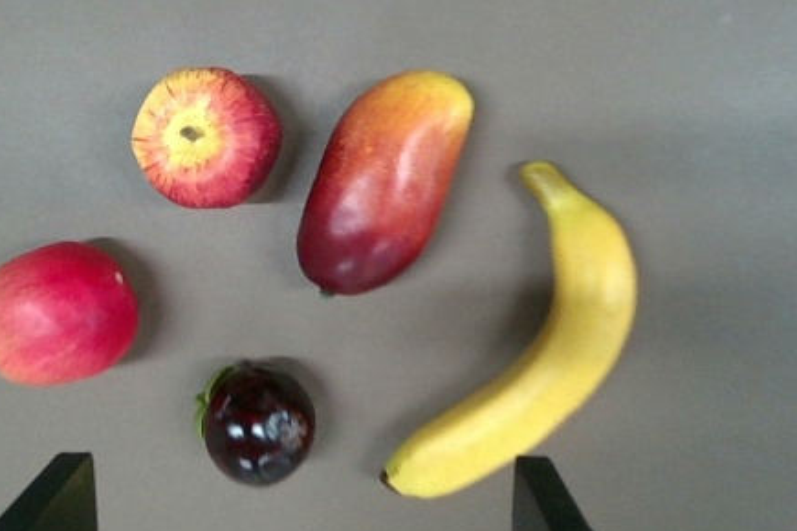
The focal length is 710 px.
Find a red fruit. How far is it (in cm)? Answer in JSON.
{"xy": [54, 314], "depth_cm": 34.7}
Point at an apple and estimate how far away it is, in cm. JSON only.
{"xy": [206, 138], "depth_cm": 33.3}
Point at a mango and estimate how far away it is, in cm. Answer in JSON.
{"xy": [385, 180], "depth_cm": 33.2}
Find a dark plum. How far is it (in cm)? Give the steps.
Position in the image: (261, 422)
Edge pixels: (223, 474), (288, 376)
Size in the image = √((288 − 223)² + (474 − 376)²) = 118 px
Physical size ≈ 5.9 cm
Distance = focal length × physical size ÷ size in the image = 710 × 5.9 ÷ 118 = 35.5 cm
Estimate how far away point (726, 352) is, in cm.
37.7
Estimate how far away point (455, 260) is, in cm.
38.8
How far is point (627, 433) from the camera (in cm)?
38.8
